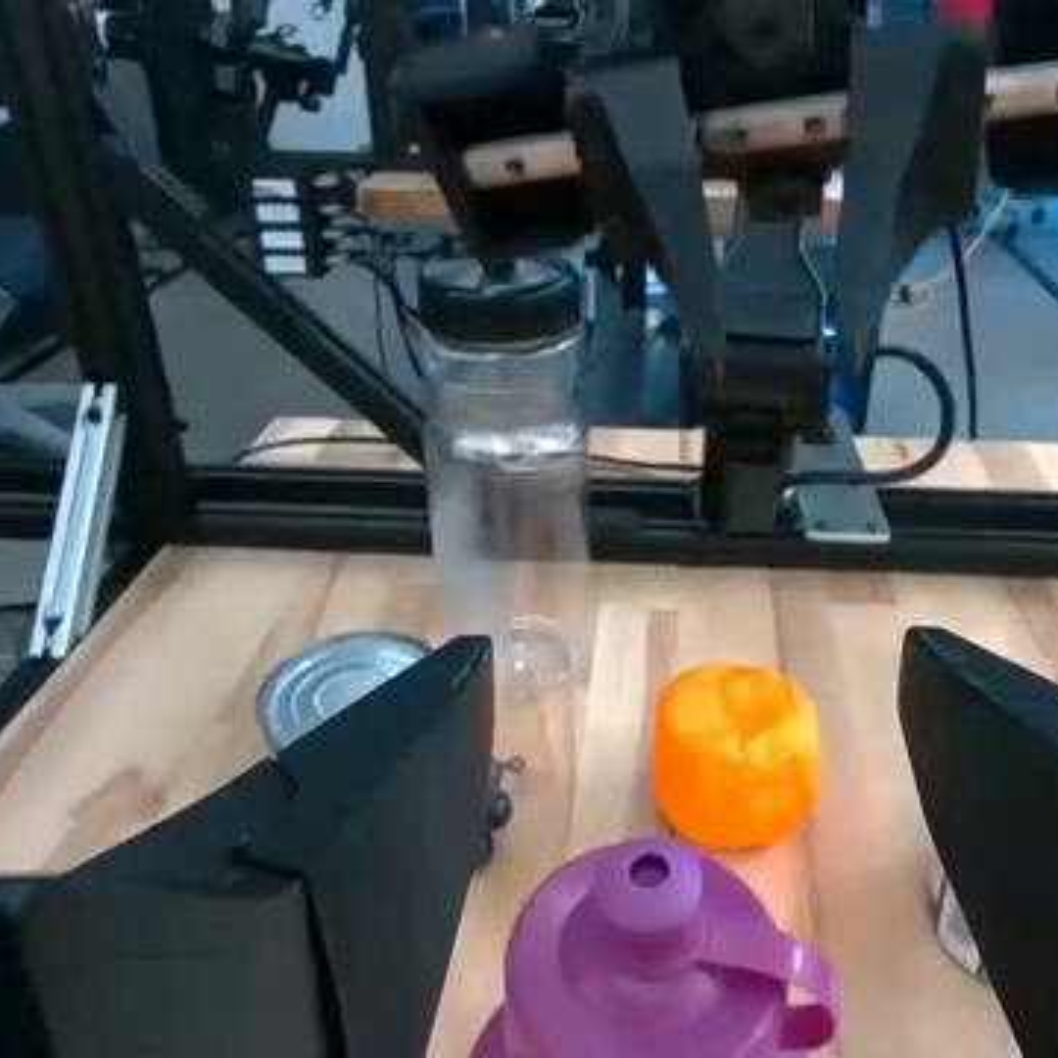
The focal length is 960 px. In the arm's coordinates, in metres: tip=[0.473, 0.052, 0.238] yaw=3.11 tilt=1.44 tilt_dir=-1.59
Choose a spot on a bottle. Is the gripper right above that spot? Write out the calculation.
Bottle: at (653, 965)
Where the gripper would land: (712, 1031)
Gap right in the image ≈ -0.008 m
Gap up in the image ≈ 0.007 m
Image right, in the arm's axes = (cos(yaw), sin(yaw)) = (cos(3.11), sin(3.11)) = (-1.000, 0.032)
Image up, in the arm's axes = (-sin(yaw), cos(yaw)) = (-0.032, -1.000)
Move = gap right × image right + gap up × image up = -0.008 × (-1.000, 0.032) + 0.007 × (-0.032, -1.000) = (0.008, -0.007) m
New position = tip + move = (0.473, 0.052) + (0.008, -0.007) = (0.481, 0.045) m
Length of the move = √(0.008² + (-0.007)²) = 0.011 m
Lined up (within 0.02 m)? 0.011 < 0.02, so yes
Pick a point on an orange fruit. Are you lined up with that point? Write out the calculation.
Orange fruit: at (739, 736)
Where the gripper would land: (712, 1031)
Gap right in the image ≈ 0.027 m
Gap up in the image ≈ 0.204 m
Image right, in the arm's axes = (cos(yaw), sin(yaw)) = (cos(3.11), sin(3.11)) = (-1.000, 0.032)
Image up, in the arm's axes = (-sin(yaw), cos(yaw)) = (-0.032, -1.000)
Move = gap right × image right + gap up × image up = 0.027 × (-1.000, 0.032) + 0.204 × (-0.032, -1.000) = (-0.034, -0.203) m
New position = tip + move = (0.473, 0.052) + (-0.034, -0.203) = (0.439, -0.151) m
Length of the move = √((-0.034)² + (-0.203)²) = 0.206 m
Lined up (within 0.02 m)? 0.206 ≥ 0.02, so no
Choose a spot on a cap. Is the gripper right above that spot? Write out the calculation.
Cap: at (492, 307)
Where the gripper would land: (712, 1031)
Gap right in the image ≈ -0.067 m
Gap up in the image ≈ 0.283 m
Image right, in the arm's axes = (cos(yaw), sin(yaw)) = (cos(3.11), sin(3.11)) = (-1.000, 0.032)
Image up, in the arm's axes = (-sin(yaw), cos(yaw)) = (-0.032, -1.000)
Move = gap right × image right + gap up × image up = -0.067 × (-1.000, 0.032) + 0.283 × (-0.032, -1.000) = (0.058, -0.285) m
New position = tip + move = (0.473, 0.052) + (0.058, -0.285) = (0.531, -0.233) m
Length of the move = √(0.058² + (-0.285)²) = 0.291 m
Lined up (within 0.02 m)? 0.291 ≥ 0.02, so no
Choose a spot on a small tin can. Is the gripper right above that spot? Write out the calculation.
Small tin can: at (348, 662)
Where the gripper would land: (712, 1031)
Gap right in the image ≈ -0.148 m
Gap up in the image ≈ 0.270 m
Image right, in the arm's axes = (cos(yaw), sin(yaw)) = (cos(3.11), sin(3.11)) = (-1.000, 0.032)
Image up, in the arm's axes = (-sin(yaw), cos(yaw)) = (-0.032, -1.000)
Move = gap right × image right + gap up × image up = -0.148 × (-1.000, 0.032) + 0.270 × (-0.032, -1.000) = (0.139, -0.275) m
New position = tip + move = (0.473, 0.052) + (0.139, -0.275) = (0.612, -0.223) m
Length of the move = √(0.139² + (-0.275)²) = 0.308 m
Lined up (within 0.02 m)? 0.308 ≥ 0.02, so no
